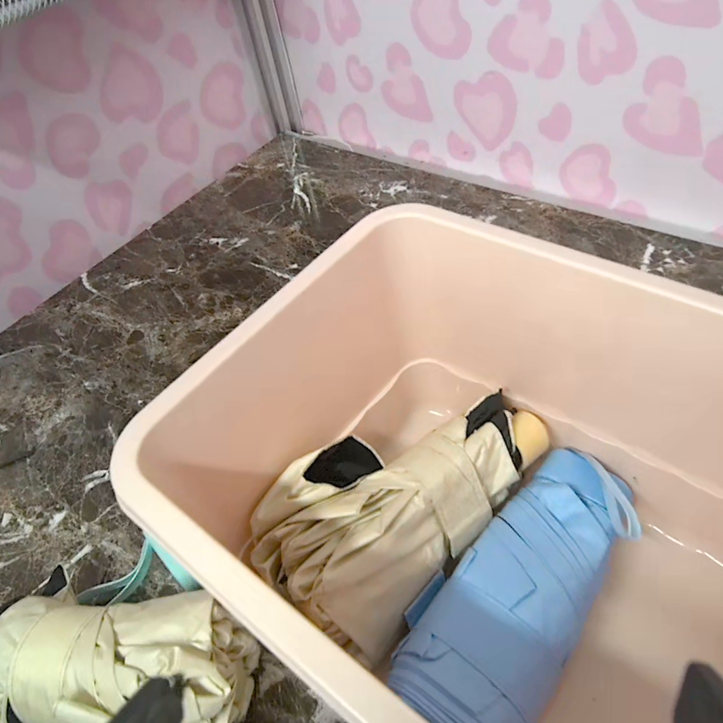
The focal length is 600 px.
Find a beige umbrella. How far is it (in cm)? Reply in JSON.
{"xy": [381, 517], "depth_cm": 29.6}
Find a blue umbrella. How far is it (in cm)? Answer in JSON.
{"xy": [511, 601], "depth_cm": 28.8}
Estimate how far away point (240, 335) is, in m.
0.289
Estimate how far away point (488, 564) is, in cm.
30.3
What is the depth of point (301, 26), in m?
0.697
